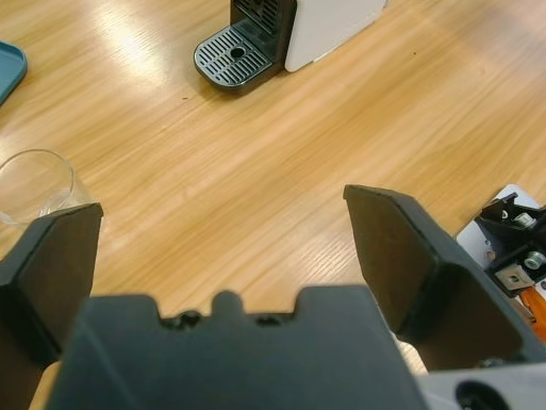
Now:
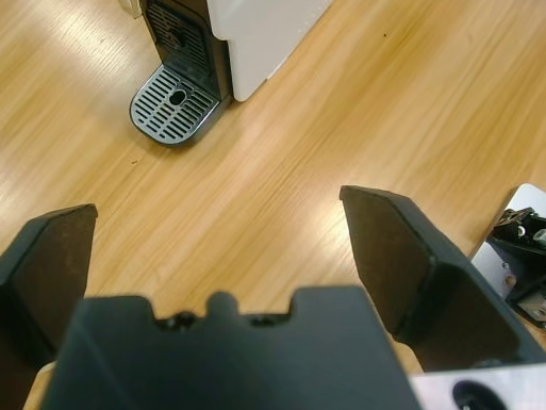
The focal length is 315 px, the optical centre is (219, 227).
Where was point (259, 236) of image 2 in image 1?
[282, 179]
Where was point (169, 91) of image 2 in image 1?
[231, 46]
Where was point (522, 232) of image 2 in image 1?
[505, 216]
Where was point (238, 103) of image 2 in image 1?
[286, 73]
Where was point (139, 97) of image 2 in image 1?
[205, 45]
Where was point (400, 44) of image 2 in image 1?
[426, 62]
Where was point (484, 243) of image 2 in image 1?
[472, 222]
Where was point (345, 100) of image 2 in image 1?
[374, 92]
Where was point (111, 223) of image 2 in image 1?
[153, 141]
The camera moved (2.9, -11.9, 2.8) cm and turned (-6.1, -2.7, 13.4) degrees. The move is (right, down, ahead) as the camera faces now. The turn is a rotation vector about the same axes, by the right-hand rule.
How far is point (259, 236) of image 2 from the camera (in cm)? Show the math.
In image 1: (282, 179)
Lens distortion: small
Corrected for the turn = (282, 179) rotated by (6.1, 2.7, -13.4) degrees = (282, 128)
Disparity in y = 128 - 236 = -108 px
Pixels from centre = 128 - 227 = -99 px
Depth = (focal length × move down - pixels from centre × move ahead) / disparity = (315 × (-11.9) - (-99) × 2.8) / (-108) = (-3748.5 - (-277.2)) / (-108) = -3471.3 / (-108) = 32.1 cm
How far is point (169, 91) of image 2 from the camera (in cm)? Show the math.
In image 1: (231, 46)
Lens distortion: small
Corrected for the turn = (231, 46) rotated by (6.1, 2.7, -13.4) degrees = (198, -1)
Disparity in y = -1 - 91 = -92 px
Pixels from centre = -1 - 227 = -228 px
Depth = (focal length × move down - pixels from centre × move ahead) / disparity = (315 × (-11.9) - (-228) × 2.8) / (-92) = (-3748.5 - (-638.4)) / (-92) = -3110.1 / (-92) = 33.8 cm
